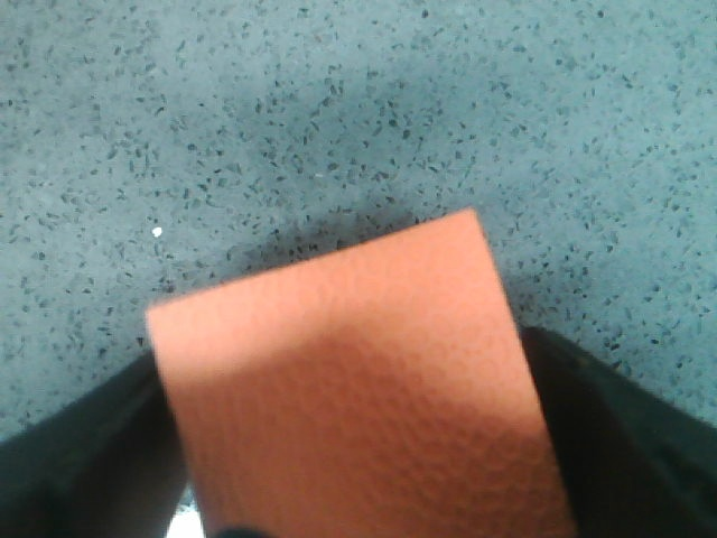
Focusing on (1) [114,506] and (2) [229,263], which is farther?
(2) [229,263]

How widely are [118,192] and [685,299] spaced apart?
16.4cm

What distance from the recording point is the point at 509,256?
15.9 cm

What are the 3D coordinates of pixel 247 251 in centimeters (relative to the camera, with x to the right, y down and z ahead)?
(-3.2, 0.2, 15.6)

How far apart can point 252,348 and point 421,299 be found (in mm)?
30

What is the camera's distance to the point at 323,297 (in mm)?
94

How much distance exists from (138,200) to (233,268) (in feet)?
0.110

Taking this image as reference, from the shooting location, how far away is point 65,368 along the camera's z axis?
0.149m

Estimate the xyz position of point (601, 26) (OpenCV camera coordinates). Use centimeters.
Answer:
(7.4, -6.7, 17.1)

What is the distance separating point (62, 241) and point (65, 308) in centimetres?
1.9

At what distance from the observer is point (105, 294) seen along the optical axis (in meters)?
0.152

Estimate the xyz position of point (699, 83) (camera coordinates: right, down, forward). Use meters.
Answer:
(0.104, -0.049, 0.169)

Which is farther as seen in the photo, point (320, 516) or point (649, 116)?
point (649, 116)

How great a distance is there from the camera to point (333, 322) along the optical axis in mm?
93

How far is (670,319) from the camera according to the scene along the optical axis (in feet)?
0.516

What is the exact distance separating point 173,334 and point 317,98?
0.095 m

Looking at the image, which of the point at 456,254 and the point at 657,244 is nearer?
the point at 456,254

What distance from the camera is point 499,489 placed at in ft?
0.286

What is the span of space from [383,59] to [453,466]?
0.121 meters

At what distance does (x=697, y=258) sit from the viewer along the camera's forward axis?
161 millimetres

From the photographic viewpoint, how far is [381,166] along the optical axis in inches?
6.35
